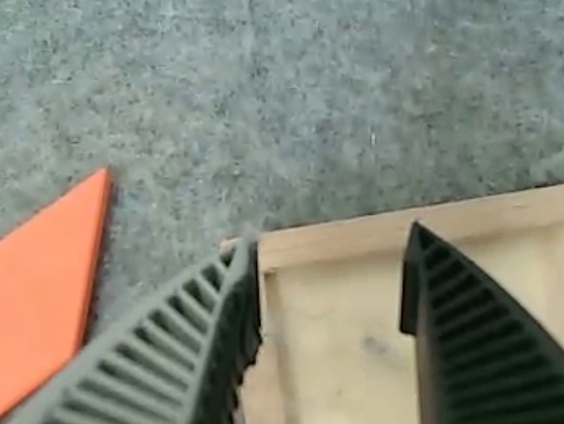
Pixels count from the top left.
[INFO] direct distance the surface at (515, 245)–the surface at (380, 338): 4.2 centimeters
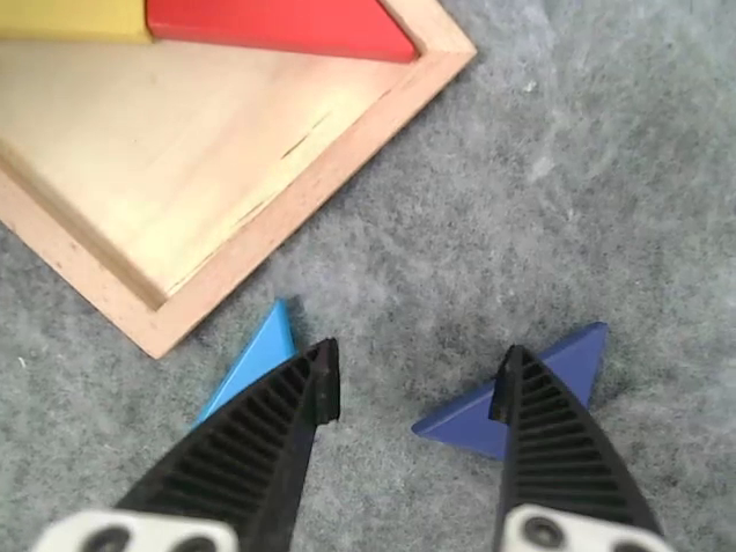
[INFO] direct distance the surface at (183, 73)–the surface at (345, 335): 8.5 centimeters
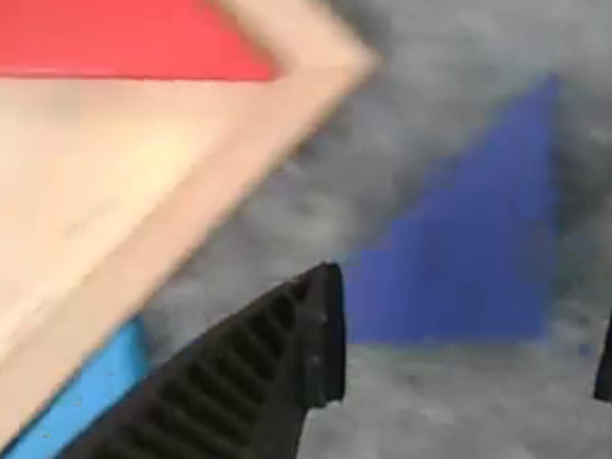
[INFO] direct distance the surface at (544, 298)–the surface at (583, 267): 1.3 centimeters
